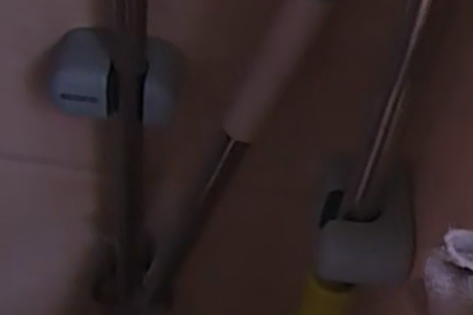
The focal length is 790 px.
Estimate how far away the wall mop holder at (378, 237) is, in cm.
51.2
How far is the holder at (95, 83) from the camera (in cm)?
62.3
